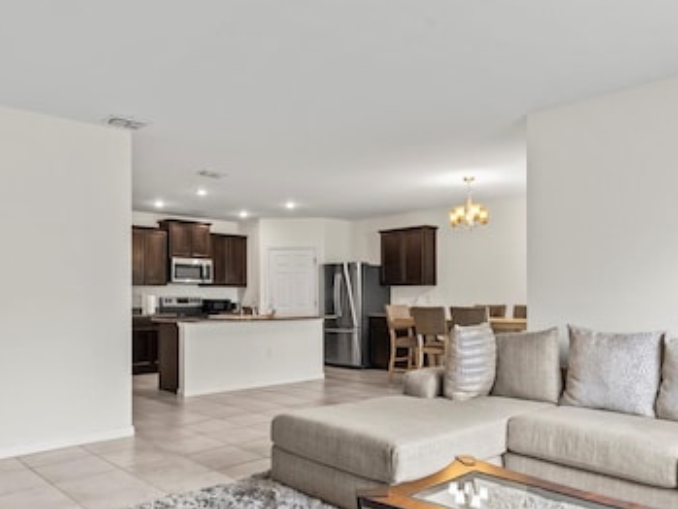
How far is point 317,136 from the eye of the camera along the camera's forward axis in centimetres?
493

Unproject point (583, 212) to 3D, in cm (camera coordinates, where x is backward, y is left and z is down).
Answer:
(-414, -168, -28)

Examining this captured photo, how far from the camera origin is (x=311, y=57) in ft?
10.9

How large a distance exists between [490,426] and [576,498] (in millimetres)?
1112

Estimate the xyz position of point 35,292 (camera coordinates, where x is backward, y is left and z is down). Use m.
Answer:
(-4.04, 2.18, 0.28)

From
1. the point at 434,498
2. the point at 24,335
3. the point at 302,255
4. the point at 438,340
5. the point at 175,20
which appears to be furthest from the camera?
the point at 302,255

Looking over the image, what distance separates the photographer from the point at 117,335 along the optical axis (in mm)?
4481

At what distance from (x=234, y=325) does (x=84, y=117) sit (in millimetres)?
3192

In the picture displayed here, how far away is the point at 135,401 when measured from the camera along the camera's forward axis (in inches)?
236

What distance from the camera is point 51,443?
403 cm

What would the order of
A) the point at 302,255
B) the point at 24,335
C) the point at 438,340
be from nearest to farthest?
the point at 24,335 → the point at 438,340 → the point at 302,255

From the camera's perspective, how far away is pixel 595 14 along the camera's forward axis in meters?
2.91

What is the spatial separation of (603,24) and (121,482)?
3608 mm

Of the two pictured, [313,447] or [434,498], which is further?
[313,447]

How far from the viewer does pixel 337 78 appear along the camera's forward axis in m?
3.64

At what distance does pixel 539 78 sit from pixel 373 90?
1015 millimetres

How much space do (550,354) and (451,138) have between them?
6.98ft

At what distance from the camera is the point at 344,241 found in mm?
10232

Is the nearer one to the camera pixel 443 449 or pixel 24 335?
pixel 443 449

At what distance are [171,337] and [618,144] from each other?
483 cm

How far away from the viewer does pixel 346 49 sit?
3.22m

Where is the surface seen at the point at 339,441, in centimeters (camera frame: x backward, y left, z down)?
(-298, 1, 99)

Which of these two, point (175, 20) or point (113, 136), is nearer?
point (175, 20)
